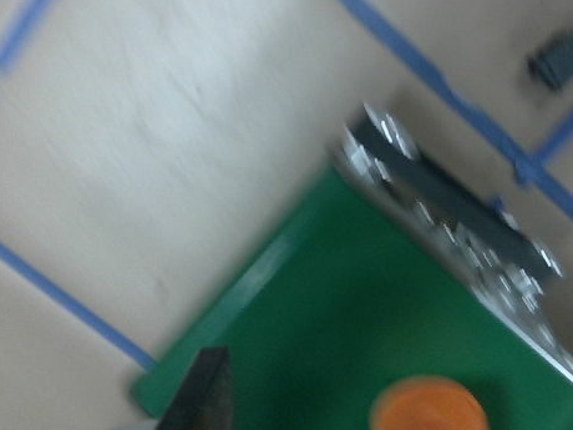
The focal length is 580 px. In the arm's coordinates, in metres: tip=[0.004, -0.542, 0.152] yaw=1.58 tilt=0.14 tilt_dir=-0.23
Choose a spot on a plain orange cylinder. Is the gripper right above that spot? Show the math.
Plain orange cylinder: pixel (421, 411)
Where the gripper would land: (391, 184)
Gap right in the image ≈ 0.013 m
Gap up in the image ≈ -0.096 m
Image right, in the arm's axes = (cos(yaw), sin(yaw)) = (cos(1.58), sin(1.58)) = (-0.009, 1.000)
Image up, in the arm's axes = (-sin(yaw), cos(yaw)) = (-1.000, -0.009)
Move = gap right × image right + gap up × image up = 0.013 × (-0.009, 1.000) + (-0.096) × (-1.000, -0.009) = (0.096, 0.014) m
New position = tip + move = (0.004, -0.542) + (0.096, 0.014) = (0.100, -0.528) m
Length of the move = √(0.096² + 0.014²) = 0.097 m
Lined up (within 0.02 m)? 0.097 ≥ 0.02, so no
